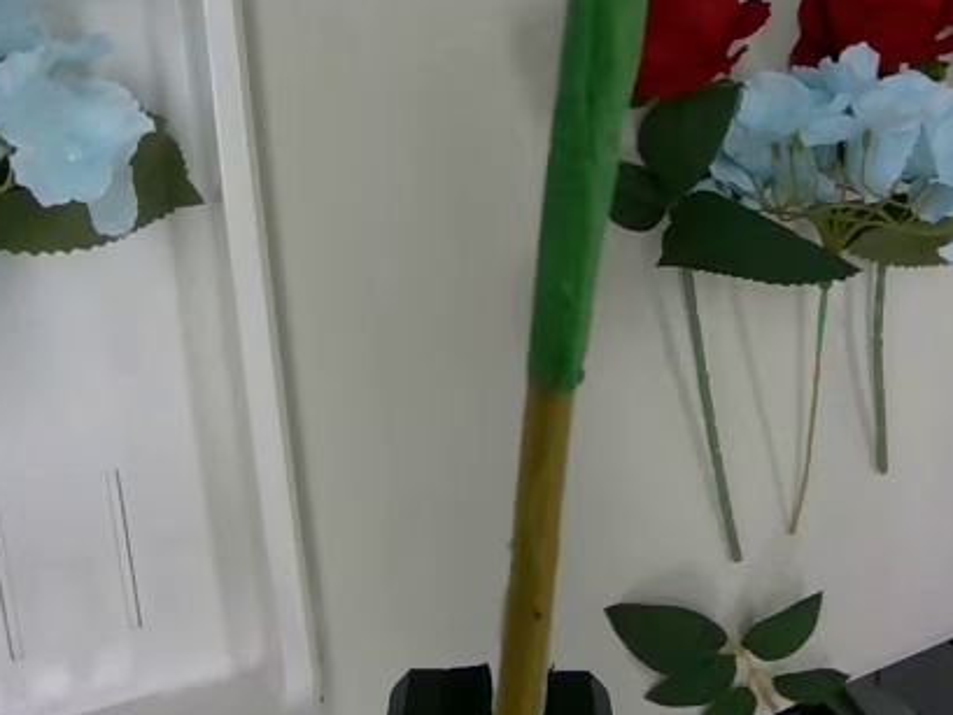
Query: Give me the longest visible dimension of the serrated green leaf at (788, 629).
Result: 4.4 cm
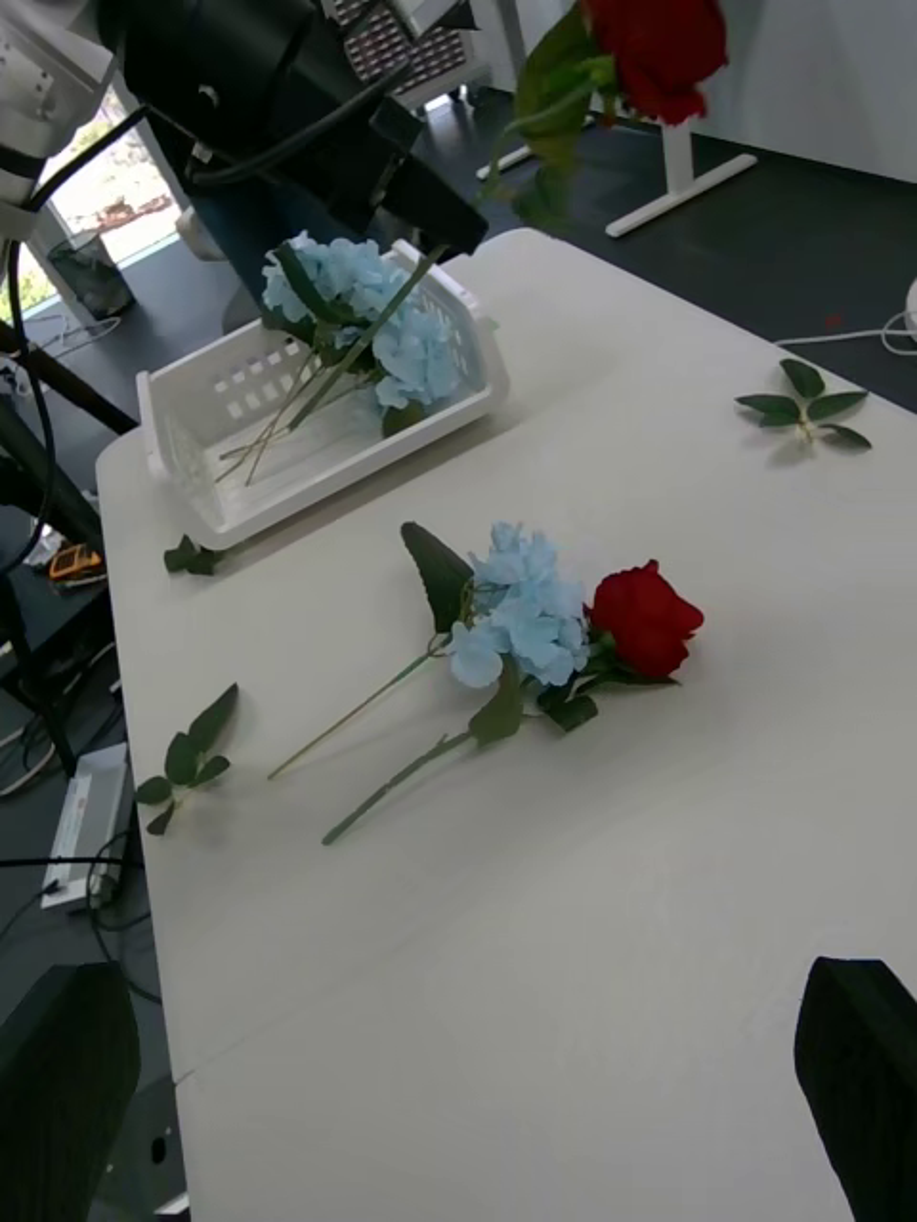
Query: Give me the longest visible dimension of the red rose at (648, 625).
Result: 7.7 cm
